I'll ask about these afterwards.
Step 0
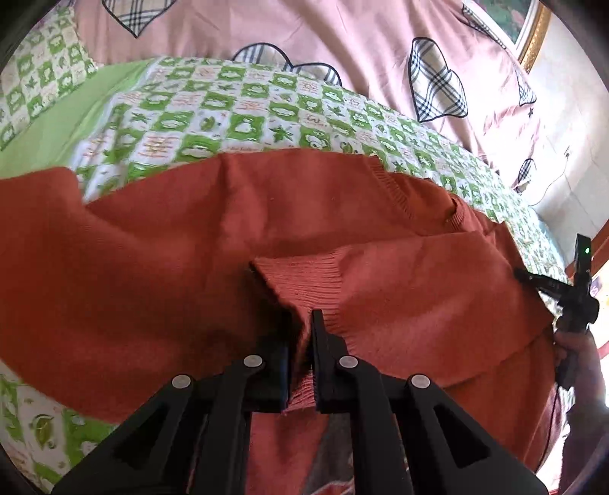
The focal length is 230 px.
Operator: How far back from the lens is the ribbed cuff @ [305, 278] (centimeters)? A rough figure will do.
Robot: 14 cm
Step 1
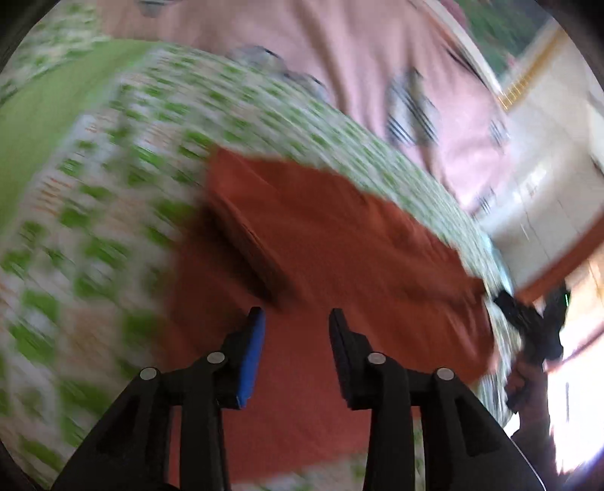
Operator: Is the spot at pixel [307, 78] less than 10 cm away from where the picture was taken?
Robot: nope
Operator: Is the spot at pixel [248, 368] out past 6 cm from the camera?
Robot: yep
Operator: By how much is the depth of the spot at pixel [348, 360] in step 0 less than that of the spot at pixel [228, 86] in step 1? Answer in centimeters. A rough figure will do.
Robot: 20 cm
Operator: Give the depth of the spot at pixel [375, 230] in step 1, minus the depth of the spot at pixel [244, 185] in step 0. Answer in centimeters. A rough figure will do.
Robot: 12 cm
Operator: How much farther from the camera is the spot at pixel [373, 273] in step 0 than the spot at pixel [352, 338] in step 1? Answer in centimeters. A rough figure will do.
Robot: 7 cm
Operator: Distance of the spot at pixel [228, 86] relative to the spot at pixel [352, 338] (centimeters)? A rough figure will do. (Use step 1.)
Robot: 37 cm
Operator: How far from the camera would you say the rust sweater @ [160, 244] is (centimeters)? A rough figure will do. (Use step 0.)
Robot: 13 cm
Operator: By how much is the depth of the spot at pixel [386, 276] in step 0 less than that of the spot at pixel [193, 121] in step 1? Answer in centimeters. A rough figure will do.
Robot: 6 cm
